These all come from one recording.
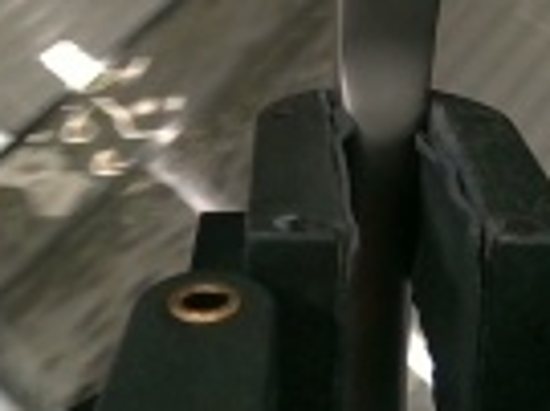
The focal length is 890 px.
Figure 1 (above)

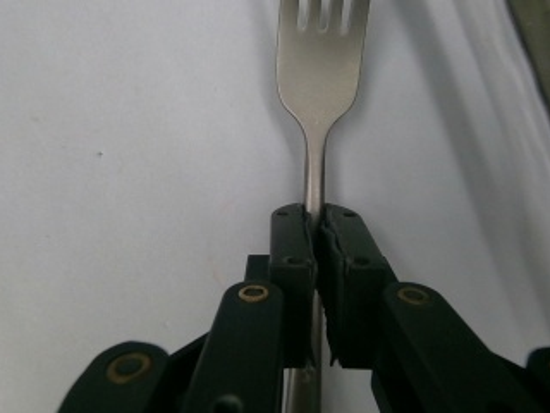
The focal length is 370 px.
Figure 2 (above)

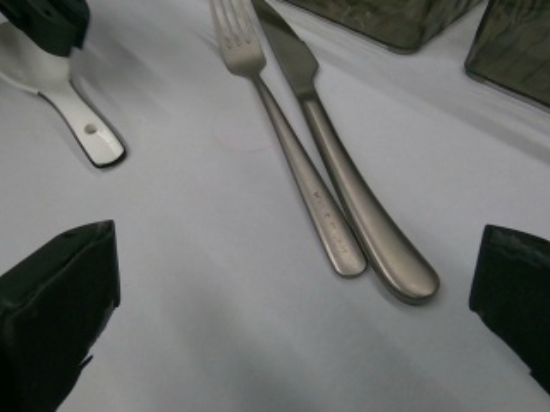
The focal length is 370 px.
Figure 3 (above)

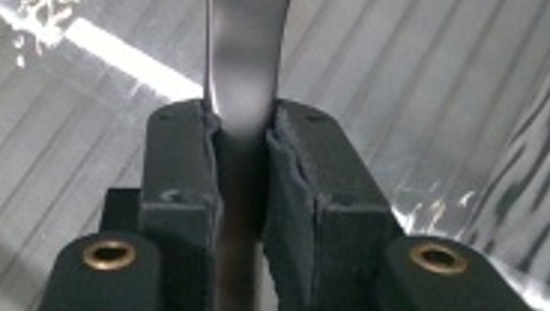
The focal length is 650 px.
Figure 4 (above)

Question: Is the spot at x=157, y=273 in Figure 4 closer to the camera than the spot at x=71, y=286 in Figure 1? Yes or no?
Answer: yes

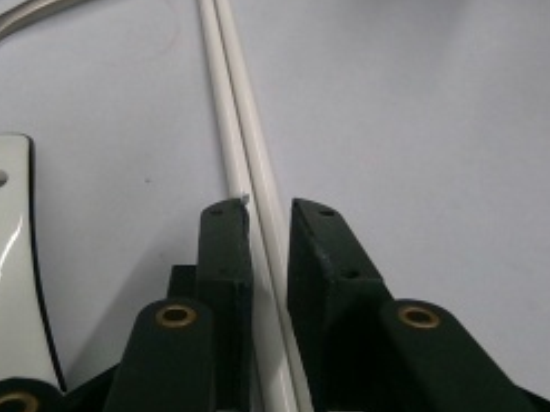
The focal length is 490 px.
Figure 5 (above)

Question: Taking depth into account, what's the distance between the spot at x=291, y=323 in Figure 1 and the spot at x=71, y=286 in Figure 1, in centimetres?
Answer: approximately 14.2 cm

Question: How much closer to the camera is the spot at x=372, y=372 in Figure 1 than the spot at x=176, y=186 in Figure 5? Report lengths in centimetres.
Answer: 2.8 cm

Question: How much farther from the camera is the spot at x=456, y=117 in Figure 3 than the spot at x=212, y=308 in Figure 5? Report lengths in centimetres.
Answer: 10.7 cm

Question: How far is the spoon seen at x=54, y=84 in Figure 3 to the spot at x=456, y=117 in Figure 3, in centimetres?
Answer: approximately 22.4 cm

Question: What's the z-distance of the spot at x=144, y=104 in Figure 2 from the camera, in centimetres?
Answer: approximately 11.1 cm

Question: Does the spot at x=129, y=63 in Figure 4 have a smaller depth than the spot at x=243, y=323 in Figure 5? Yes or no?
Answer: no

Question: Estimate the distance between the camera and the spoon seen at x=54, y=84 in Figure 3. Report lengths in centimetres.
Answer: approximately 21.8 cm

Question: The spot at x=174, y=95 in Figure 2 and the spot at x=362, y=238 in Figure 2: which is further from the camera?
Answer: the spot at x=174, y=95 in Figure 2

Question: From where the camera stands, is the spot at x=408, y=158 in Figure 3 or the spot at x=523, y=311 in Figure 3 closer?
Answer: the spot at x=523, y=311 in Figure 3

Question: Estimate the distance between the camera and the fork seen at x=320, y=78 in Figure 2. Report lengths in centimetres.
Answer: approximately 9.0 cm

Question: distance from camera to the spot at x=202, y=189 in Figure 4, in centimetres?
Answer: approximately 7.6 cm

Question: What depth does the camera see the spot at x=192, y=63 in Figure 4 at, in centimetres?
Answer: approximately 17.6 cm

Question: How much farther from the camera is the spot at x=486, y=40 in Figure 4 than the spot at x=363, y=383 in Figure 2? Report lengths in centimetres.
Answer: 8.8 cm

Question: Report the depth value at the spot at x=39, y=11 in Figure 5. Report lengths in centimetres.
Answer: approximately 14.2 cm

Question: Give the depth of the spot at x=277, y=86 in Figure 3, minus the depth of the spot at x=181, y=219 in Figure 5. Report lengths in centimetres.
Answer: 7.9 cm

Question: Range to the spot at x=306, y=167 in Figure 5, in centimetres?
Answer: approximately 13.1 cm

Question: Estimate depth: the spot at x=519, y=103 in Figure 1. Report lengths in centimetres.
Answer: approximately 29.0 cm

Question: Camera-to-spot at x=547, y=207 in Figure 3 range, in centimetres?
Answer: approximately 15.0 cm

